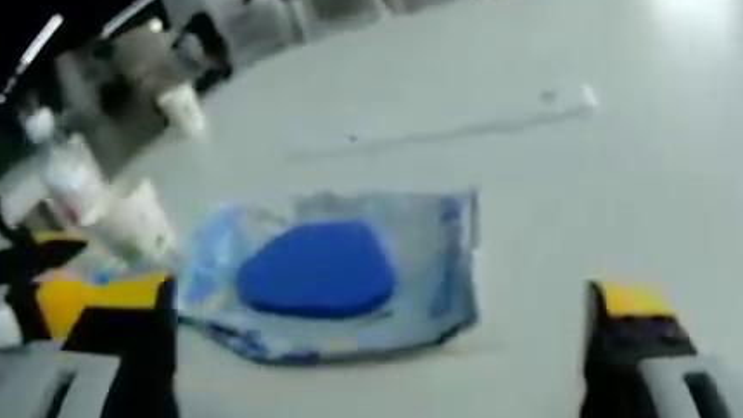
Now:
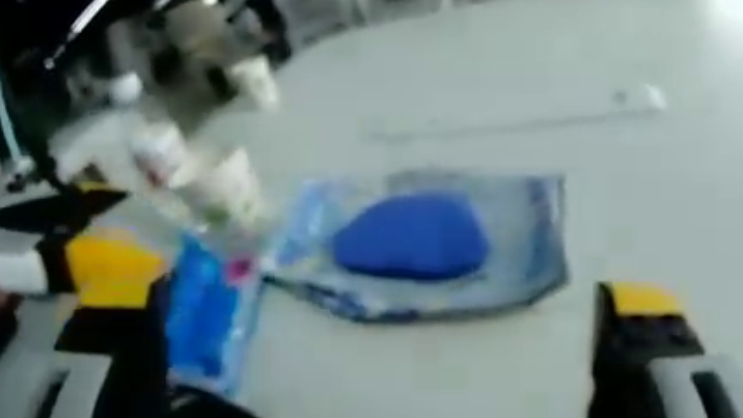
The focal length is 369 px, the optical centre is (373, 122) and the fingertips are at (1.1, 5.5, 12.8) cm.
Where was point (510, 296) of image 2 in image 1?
[417, 335]
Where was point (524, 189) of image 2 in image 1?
[435, 209]
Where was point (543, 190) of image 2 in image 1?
[455, 209]
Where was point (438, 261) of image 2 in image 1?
[342, 296]
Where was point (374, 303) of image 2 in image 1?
[276, 344]
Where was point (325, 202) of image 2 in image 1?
[233, 230]
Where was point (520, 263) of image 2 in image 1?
[428, 297]
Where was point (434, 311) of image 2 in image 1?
[338, 353]
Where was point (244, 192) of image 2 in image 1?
[153, 225]
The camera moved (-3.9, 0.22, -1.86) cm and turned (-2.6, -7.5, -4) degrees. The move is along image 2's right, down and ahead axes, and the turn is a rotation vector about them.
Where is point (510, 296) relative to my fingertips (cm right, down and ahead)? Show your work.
In image 1: (417, 335)
Lens distortion: too large to triangulate
Estimated depth ~ 17.3 cm
Right of the camera ~ 7.4 cm
Down from the camera ~ 9.3 cm
Offset = (right, down, depth) - fingertips = (7.4, 9.3, 17.3) - (1.1, 5.5, 12.8) = (6.3, 3.8, 4.5) cm
If I closed now, would that point be between the fingertips? no
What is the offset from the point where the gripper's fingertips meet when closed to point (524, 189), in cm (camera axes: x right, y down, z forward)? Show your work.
In image 1: (435, 209)
Lens distortion: too large to triangulate
Estimated depth ~ 23.8 cm
Right of the camera ~ 10.5 cm
Down from the camera ~ 4.6 cm
Offset = (right, down, depth) - fingertips = (10.5, 4.6, 23.8) - (1.1, 5.5, 12.8) = (9.4, -0.9, 11.0) cm
If I closed now, would that point be between the fingertips? no
